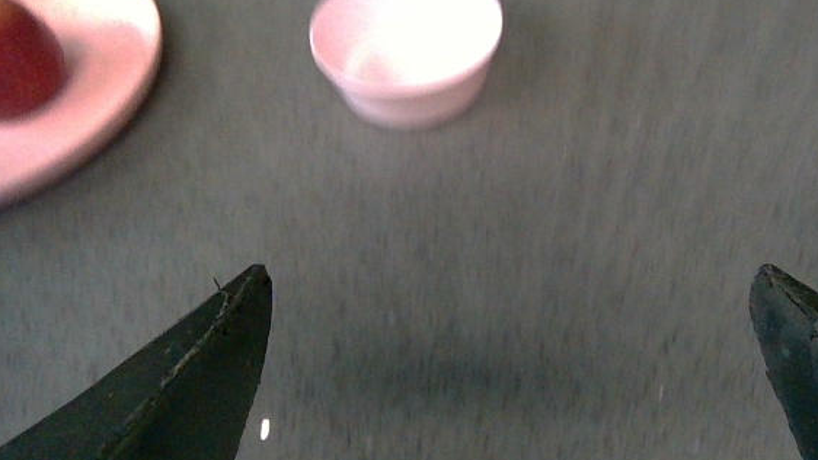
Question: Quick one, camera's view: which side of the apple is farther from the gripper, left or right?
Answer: Left.

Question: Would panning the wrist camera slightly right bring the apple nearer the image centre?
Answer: No.

